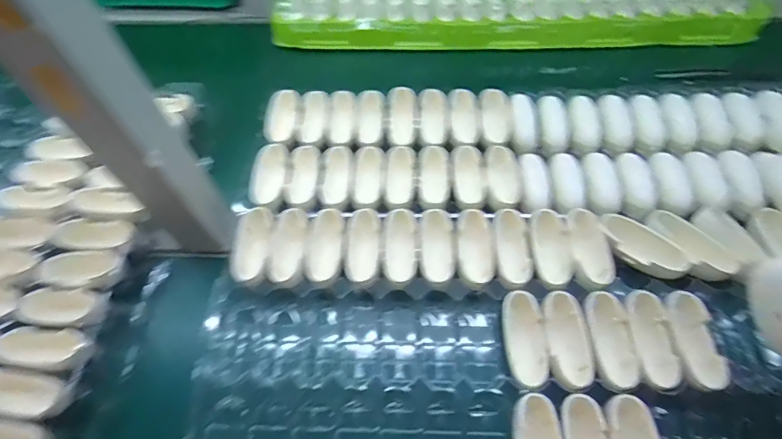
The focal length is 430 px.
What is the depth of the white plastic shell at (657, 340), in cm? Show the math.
Edge pixels: (639, 290), (667, 390)
True span ≈ 7.6 cm
Apparent span = sqrt((667 - 639)^2 + (390 - 290)^2) = 104 px
Distance from the camera = focal length * true span / apparent span = 430 * 7.6 / 104 = 31.4 cm
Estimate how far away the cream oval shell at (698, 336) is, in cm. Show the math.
Edge pixels: (679, 290), (713, 391)
True span ≈ 7.8 cm
Apparent span = sqrt((713 - 679)^2 + (391 - 290)^2) = 107 px
Distance from the camera = focal length * true span / apparent span = 430 * 7.8 / 107 = 31.3 cm
